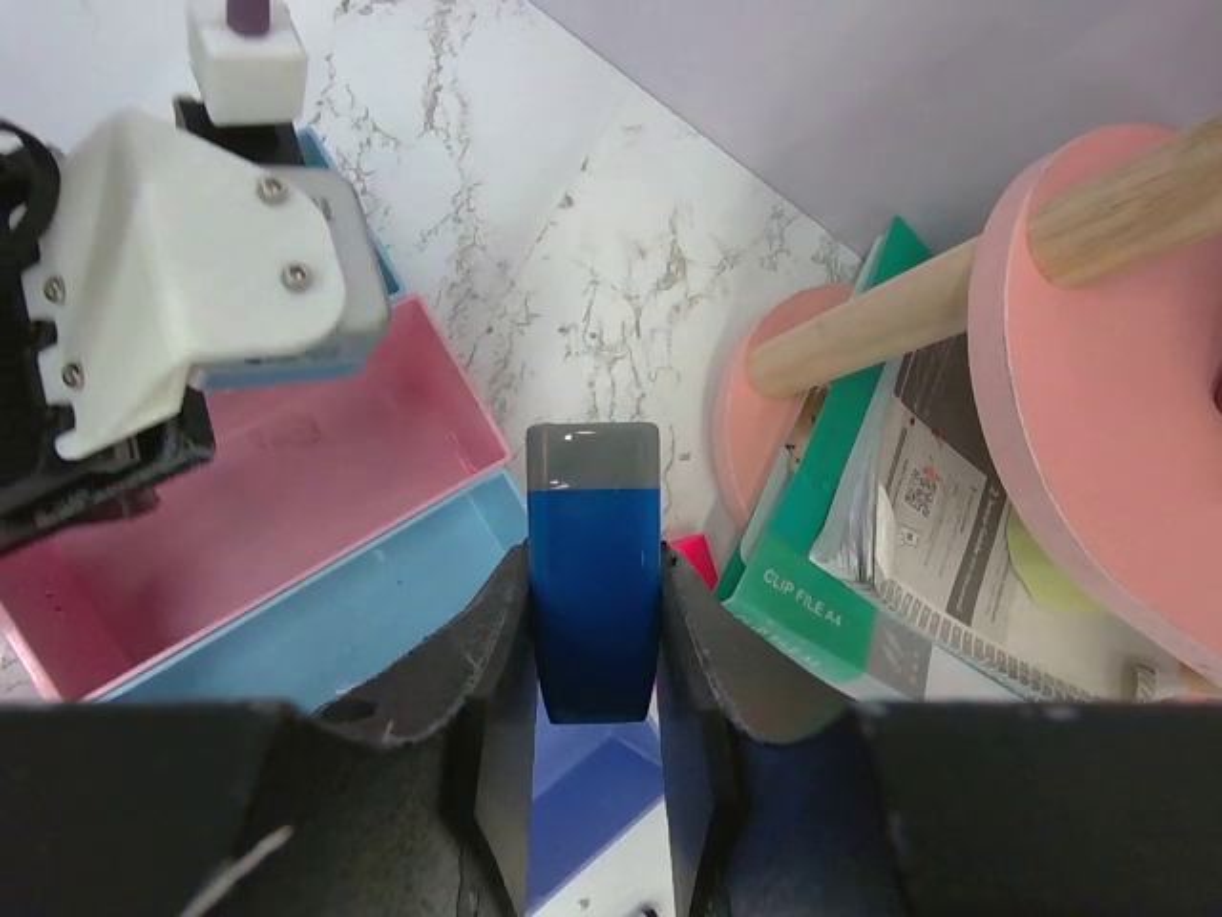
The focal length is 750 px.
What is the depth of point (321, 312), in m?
0.147
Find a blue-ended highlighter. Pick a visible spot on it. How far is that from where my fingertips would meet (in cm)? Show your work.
Where the fingertips would meet: at (598, 564), depth ≈ 14.9 cm
Blue-ended highlighter: at (592, 472), depth ≈ 12.1 cm
Ahead = object depth − fingertip depth = 12.1 − 14.9 = -2.8 cm
Right of the fingertips ≈ 0.0 cm
Down from the fingertips ≈ -1.9 cm
Distance = √(ahead² + right² + down²) = √((-2.8)² + 0.0² + (-1.9)²) = 3.4 cm
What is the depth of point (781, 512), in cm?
35.9
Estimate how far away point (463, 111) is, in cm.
38.0
